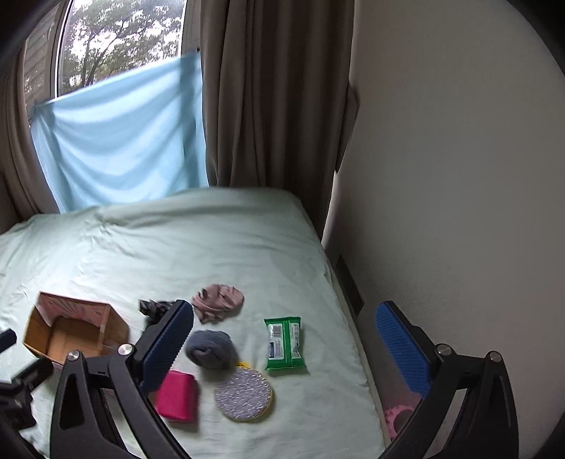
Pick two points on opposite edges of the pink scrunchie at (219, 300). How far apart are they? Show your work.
Real size ≈ 7.7 cm
Opposite edges: (210, 284), (226, 318)
Apparent size = √((226 − 210)² + (318 − 284)²) = 38 px
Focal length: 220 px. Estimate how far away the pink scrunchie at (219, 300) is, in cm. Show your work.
Distance from the camera = focal length × real size ÷ apparent size = 220 × 7.7 ÷ 38 = 44.6 cm
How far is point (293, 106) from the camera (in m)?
0.686
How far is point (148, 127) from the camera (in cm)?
72.0
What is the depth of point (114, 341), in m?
0.288
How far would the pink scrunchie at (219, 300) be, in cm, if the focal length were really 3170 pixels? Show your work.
Distance from the camera = focal length × real size ÷ apparent size = 3170 × 7.7 ÷ 38 = 642.3 cm
